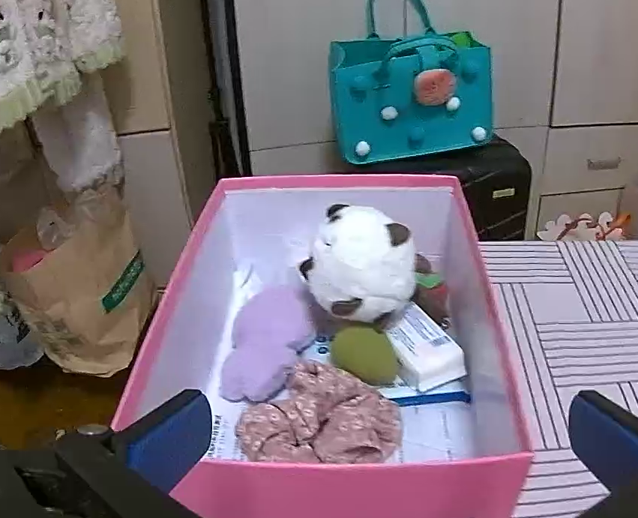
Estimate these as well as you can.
Taking depth into account, what's the distance between pixel <514, 465> and the white panda plush at <360, 267>?
17.2 cm
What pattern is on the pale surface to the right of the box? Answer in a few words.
Blocks of dark parallel lines
If I'm looking through this camera, how far away is the black suitcase at <499, 185>?
104.1 cm
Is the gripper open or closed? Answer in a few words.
It is open
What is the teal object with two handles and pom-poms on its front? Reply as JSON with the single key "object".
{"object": "bag"}
Now find how far the teal bag at <409, 103> is from the pink box at <349, 500>.
84.6 cm
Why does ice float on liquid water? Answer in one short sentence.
Ice floats because it is less dense than liquid water.
What's the distance to the green soft ball at <364, 355> from the camera position?
39.0 cm
